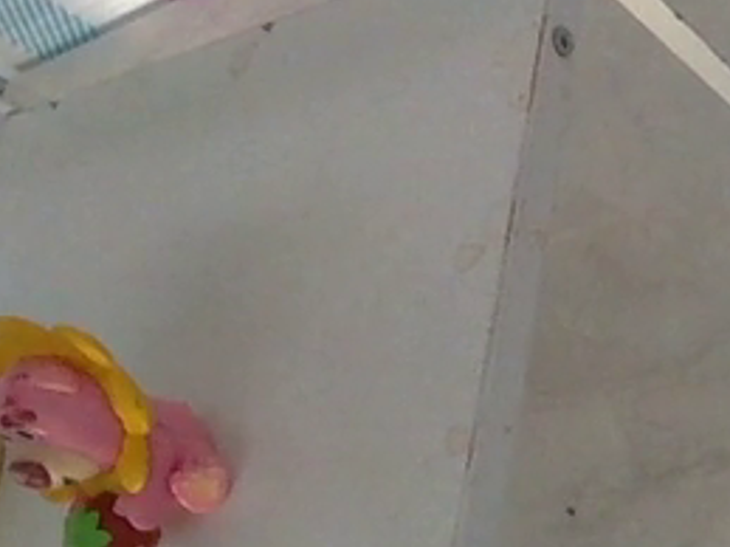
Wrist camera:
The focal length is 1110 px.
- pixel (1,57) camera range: 37.1 inches
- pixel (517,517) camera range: 16.7 inches
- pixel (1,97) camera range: 38.3 inches
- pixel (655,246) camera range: 16.7 inches
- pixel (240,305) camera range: 12.4 inches
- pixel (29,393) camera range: 10.6 inches
